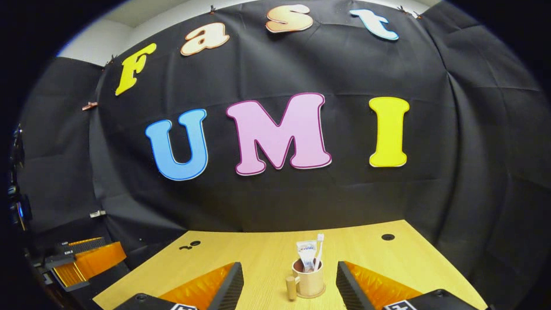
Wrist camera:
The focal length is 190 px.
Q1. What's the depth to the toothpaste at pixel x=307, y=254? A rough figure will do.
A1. 377 mm

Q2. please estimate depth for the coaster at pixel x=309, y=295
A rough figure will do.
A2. 341 mm

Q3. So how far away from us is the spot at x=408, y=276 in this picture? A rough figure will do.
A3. 310 mm

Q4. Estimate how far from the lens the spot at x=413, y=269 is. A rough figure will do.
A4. 330 mm

